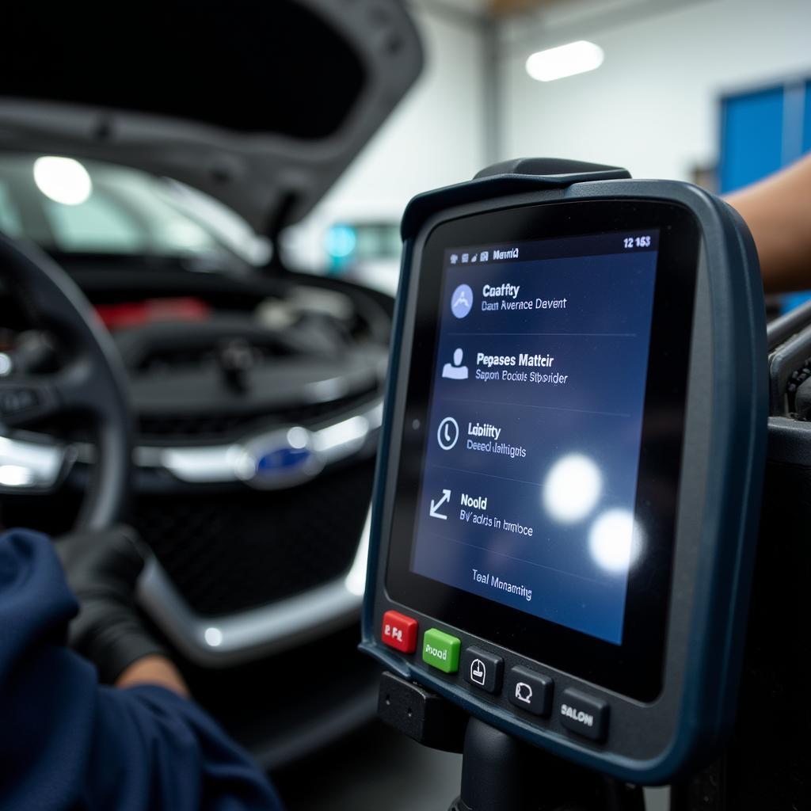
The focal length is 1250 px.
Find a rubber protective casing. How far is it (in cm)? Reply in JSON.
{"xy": [701, 480], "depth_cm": 51.4}
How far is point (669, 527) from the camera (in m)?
0.53
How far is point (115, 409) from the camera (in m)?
1.18
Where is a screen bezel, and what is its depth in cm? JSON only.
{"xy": [652, 464], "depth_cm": 53.5}
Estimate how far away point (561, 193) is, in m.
0.59
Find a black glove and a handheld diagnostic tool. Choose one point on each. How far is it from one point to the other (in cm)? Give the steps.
Black glove: pixel (106, 599), depth ~ 93.7 cm
Handheld diagnostic tool: pixel (571, 461), depth ~ 56.8 cm
Difference in the image plane ~ 32.3 cm
Depth difference = 93.7 - 56.8 = 36.9 cm
Distance = sqrt(difference in the image plane**2 + depth difference**2) = sqrt(32.3**2 + 36.9**2) = 49.0 cm
